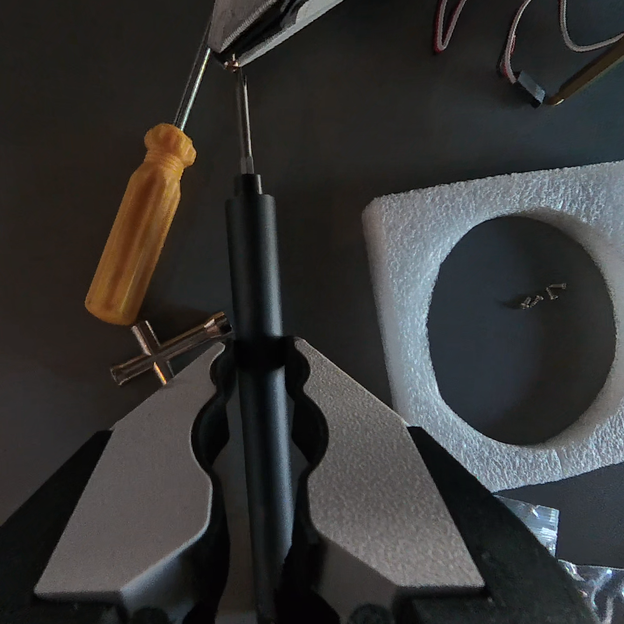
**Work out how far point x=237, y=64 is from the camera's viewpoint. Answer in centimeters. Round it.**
15 centimeters

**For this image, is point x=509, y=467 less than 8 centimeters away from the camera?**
no

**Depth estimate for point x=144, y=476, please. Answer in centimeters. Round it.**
8 centimeters

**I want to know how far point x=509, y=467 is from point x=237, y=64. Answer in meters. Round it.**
0.17 meters

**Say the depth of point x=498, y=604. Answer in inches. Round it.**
2 inches

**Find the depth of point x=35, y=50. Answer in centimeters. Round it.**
16 centimeters

